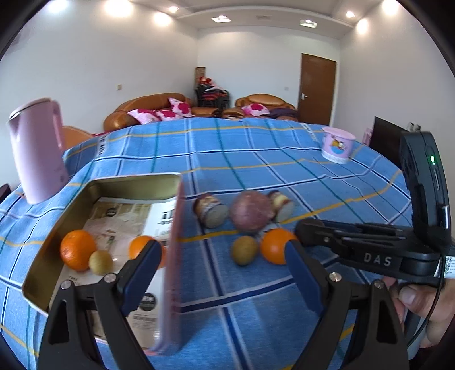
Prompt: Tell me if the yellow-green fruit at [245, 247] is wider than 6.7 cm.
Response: No.

